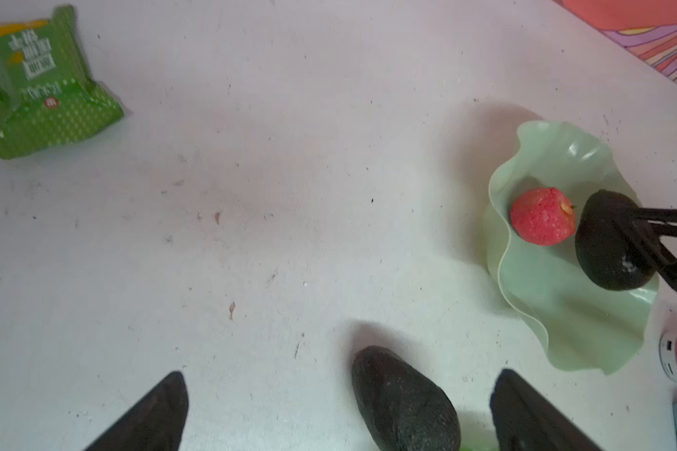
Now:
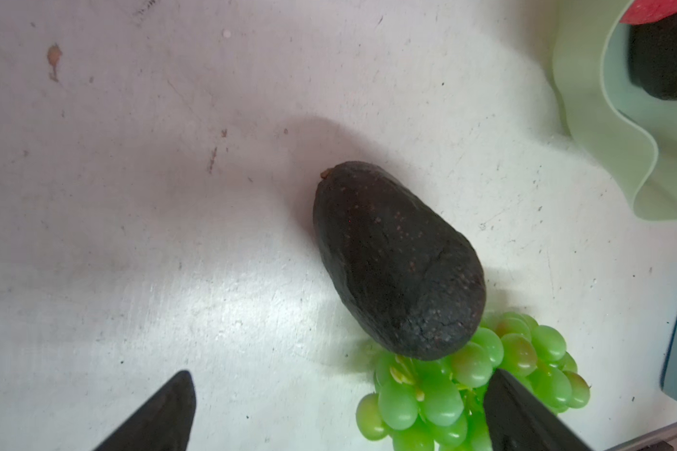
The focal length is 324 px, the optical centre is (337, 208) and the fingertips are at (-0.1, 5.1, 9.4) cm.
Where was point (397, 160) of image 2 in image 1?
[399, 338]
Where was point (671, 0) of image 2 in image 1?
[549, 235]
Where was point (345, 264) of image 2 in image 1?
[373, 411]
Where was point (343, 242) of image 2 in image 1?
[371, 397]
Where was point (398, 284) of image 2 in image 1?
[404, 422]
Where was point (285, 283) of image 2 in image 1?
[335, 427]
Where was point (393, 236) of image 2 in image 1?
[398, 393]
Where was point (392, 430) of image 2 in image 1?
out of view
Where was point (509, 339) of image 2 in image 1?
out of view
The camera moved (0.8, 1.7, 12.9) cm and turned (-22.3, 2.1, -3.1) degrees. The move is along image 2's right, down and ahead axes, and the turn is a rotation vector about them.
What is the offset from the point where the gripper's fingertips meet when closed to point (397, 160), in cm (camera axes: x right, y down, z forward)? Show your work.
Match in image 1: (399, 338)
Lens distortion: small, but non-square pixels can throw off triangulation
Depth by eye: about 16.8 cm
Right of the camera: about 3.1 cm
Down from the camera: about -2.3 cm
Offset = (right, down, depth) - fingertips = (3.1, -2.3, 16.8) - (-0.1, 5.1, 9.4) = (3.2, -7.4, 7.4) cm
Would the fingertips close on that exact spot? no
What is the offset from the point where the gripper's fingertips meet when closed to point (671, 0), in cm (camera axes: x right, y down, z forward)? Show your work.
Match in image 1: (549, 235)
Lens distortion: small
Without the rotation = (549, 235) rotated by (22.3, -2.1, 3.1) degrees = (542, 118)
Shift in x = 542 - 671 = -129 px
Pixels from centre = 542 - 337 = 205 px
Depth = (focal length * move right - pixels from centre * move ahead) / shift = (324 * 0.8 - 205 * 12.9) / (-129) = (259.2 - 2644.5) / (-129) = -2385.3 / (-129) = 18.5 cm
Right of the camera: about 19.1 cm
Down from the camera: about -11.1 cm
Offset = (right, down, depth) - fingertips = (19.1, -11.1, 18.5) - (-0.1, 5.1, 9.4) = (19.2, -16.2, 9.1) cm
Would the fingertips close on that exact spot? no
